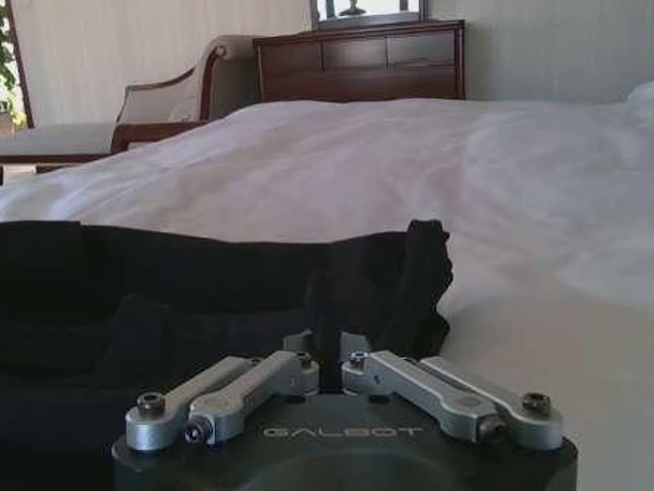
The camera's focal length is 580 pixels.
the bed at (x=493, y=165) depth value:
715 mm.
camera-to-point (x=635, y=278) distance:
366 mm.
point (x=83, y=213) farther than the bunched clothes at (x=53, y=299) by:
223 mm.
direct distance the bed at (x=493, y=165)–the bunched clothes at (x=53, y=299):
529 mm.
point (x=184, y=61) range from camera:
3827 mm.
